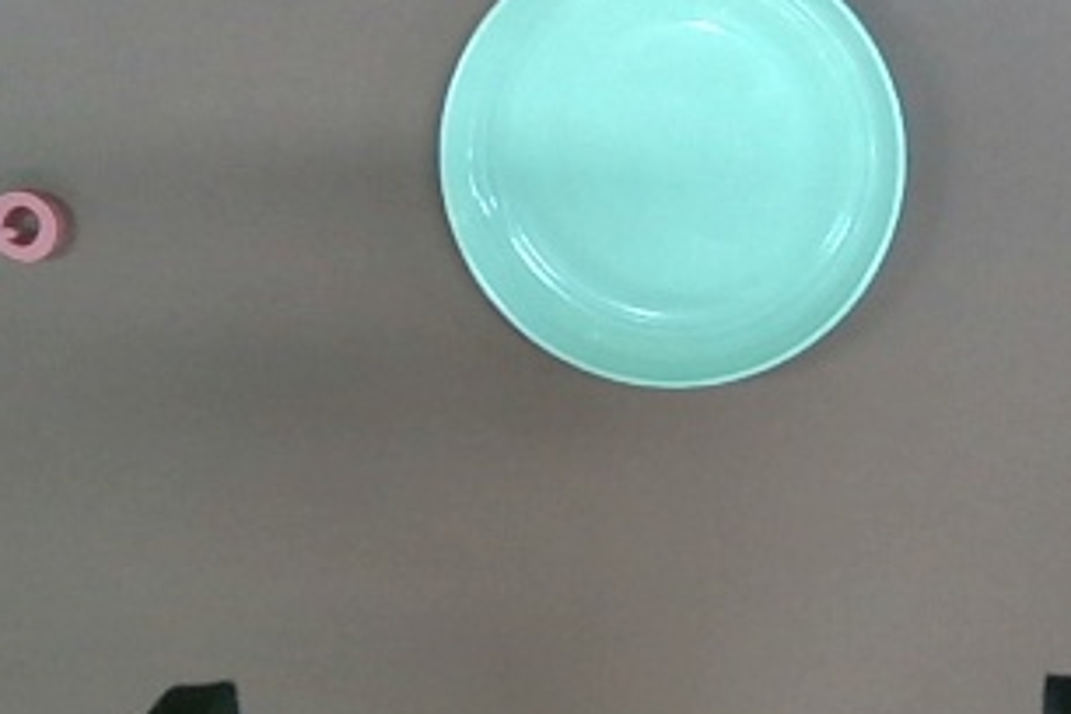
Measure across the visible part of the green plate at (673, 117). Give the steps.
Physical span: about 19.7 cm
Opposite edges: (442, 157), (904, 157)
Span in the image = 904 - 442 = 462 px
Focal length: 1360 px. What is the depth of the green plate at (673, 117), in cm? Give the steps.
Depth = focal length * physical span / span in the image = 1360 * 19.7 / 462 = 58.0 cm
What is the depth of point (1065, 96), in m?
0.590
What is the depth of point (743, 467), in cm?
62.5
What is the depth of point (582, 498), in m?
0.630
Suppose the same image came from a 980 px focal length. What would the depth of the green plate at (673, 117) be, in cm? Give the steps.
Depth = focal length * physical span / span in the image = 980 * 19.7 / 462 = 41.8 cm
